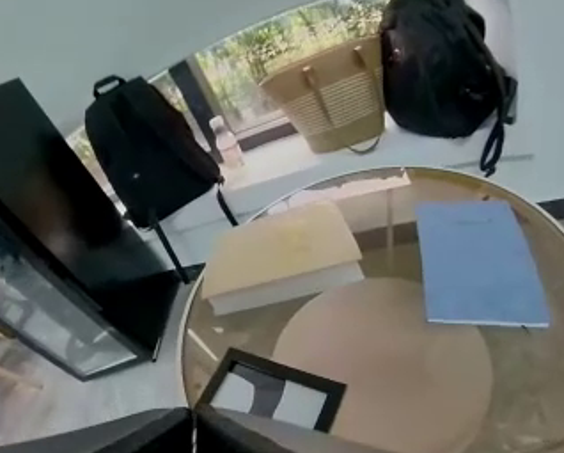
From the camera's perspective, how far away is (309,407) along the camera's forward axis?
9.99 inches

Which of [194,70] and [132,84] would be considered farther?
[194,70]

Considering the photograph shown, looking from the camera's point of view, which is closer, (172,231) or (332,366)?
(332,366)

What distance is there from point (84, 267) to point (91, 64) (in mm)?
769

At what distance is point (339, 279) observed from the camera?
369 mm

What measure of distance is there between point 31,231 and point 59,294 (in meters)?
0.220

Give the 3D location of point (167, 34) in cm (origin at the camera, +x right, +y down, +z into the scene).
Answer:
(-33.0, -66.2, 77.4)

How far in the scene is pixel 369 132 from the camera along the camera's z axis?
84.2 centimetres

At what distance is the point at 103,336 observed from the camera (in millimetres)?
755

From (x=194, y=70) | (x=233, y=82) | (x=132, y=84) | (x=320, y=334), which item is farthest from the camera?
(x=233, y=82)

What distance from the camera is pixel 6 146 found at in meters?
0.498

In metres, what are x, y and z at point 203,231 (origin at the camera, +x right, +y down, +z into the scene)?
(-0.299, 0.016, 1.010)

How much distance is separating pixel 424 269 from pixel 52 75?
4.337 ft

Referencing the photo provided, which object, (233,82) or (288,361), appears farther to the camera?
(233,82)

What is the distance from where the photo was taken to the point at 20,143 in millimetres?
549

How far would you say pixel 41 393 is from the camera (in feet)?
2.767

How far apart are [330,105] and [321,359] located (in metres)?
0.683

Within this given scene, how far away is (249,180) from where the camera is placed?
900 mm

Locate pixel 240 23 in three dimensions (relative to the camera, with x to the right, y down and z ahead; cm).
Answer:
(-8.9, -64.9, 78.3)

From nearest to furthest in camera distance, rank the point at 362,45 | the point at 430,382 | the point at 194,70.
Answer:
the point at 430,382
the point at 362,45
the point at 194,70

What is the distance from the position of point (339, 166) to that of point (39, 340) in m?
1.236

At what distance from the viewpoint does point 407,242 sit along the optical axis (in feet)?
1.418

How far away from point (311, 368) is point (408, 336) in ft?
0.407
